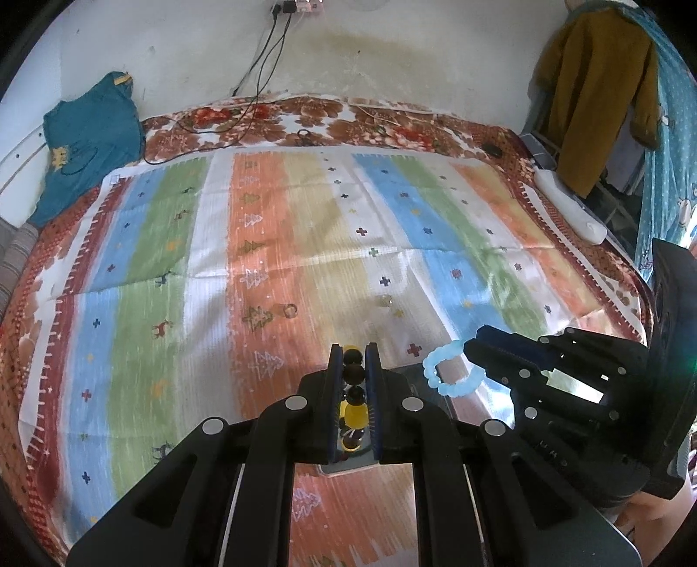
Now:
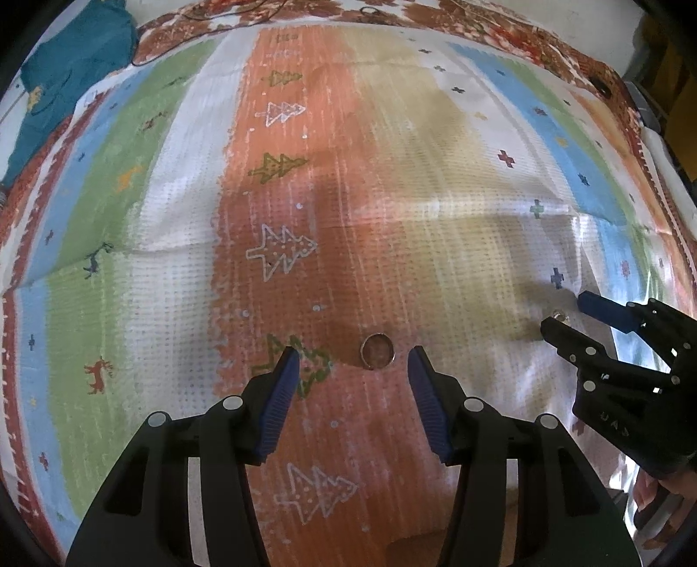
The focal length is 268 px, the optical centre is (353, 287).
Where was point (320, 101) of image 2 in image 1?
[269, 214]
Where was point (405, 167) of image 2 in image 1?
[305, 244]
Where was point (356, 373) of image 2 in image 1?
[283, 319]
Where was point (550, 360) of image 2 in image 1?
[381, 317]
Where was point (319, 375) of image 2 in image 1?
[268, 319]
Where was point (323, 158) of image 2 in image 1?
[270, 242]
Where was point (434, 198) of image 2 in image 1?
[316, 256]
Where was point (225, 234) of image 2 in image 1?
[230, 272]
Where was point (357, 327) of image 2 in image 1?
[283, 304]
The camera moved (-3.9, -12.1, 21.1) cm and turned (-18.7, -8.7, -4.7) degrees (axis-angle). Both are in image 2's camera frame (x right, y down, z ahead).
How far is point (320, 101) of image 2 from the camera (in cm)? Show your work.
In image 1: (269, 214)
Lens distortion: too large to triangulate
Estimated depth: about 19.2 cm
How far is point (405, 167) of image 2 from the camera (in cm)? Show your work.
In image 1: (305, 244)
Lens distortion: too large to triangulate
Estimated depth: about 17.2 cm
